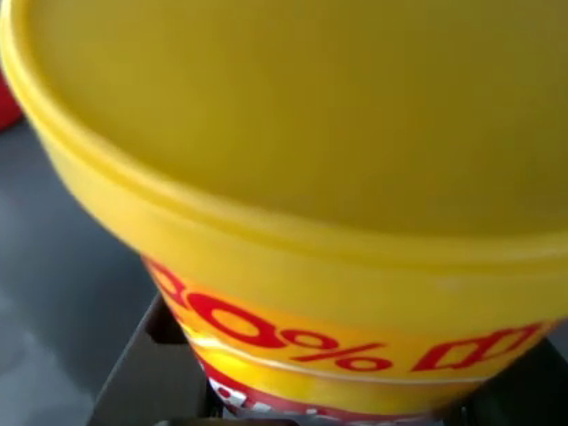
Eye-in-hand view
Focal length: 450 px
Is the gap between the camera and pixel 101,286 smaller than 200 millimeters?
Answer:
no
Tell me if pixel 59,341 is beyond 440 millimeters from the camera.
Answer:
no
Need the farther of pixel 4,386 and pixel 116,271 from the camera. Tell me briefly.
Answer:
The farther one is pixel 116,271.
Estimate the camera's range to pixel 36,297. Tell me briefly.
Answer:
276 millimeters from the camera.
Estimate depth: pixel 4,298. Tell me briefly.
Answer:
The camera is 277 millimeters from pixel 4,298.
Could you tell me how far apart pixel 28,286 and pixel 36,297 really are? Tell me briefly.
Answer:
11 millimeters or so.
